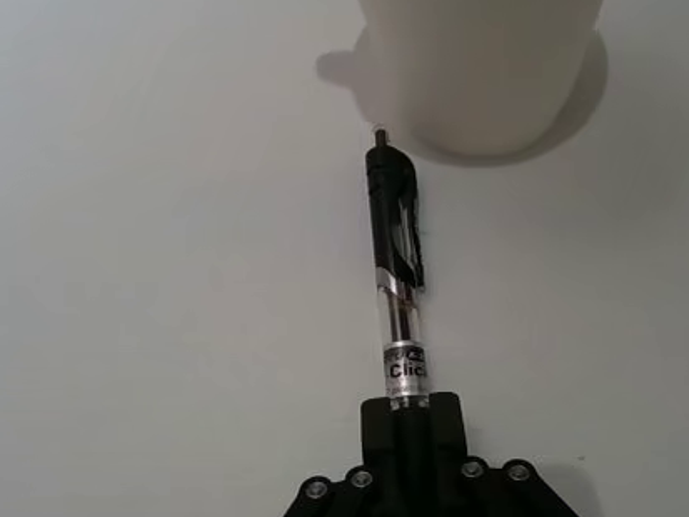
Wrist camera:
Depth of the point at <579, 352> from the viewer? 180 millimetres from the camera.
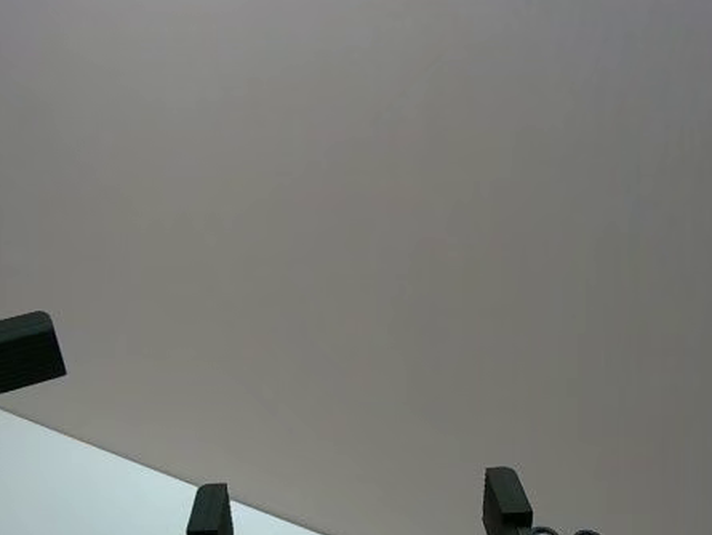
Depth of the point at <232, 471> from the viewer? 619 millimetres from the camera.
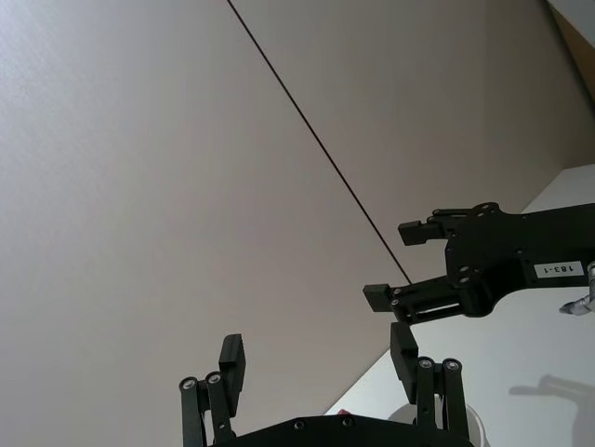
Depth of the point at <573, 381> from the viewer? 361 millimetres from the camera.
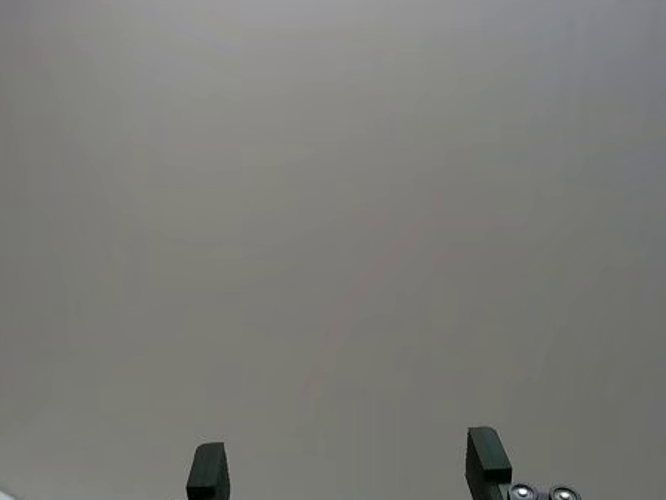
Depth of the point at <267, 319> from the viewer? 494 millimetres from the camera.
